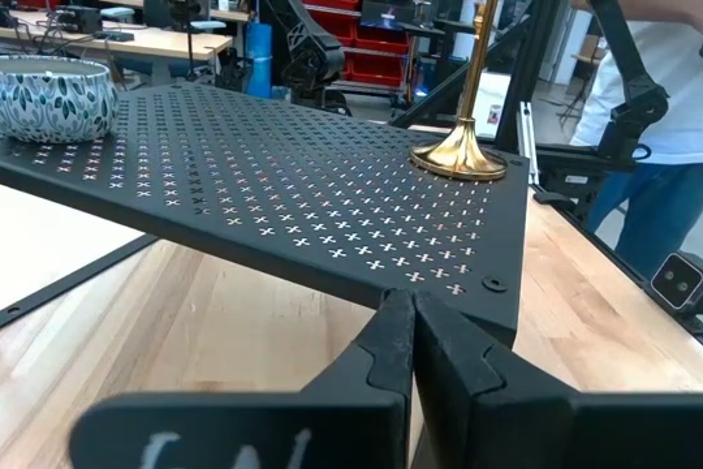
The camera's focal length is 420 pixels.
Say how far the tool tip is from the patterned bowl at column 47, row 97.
0.219 meters
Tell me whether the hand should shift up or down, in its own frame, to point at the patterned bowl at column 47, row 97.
up
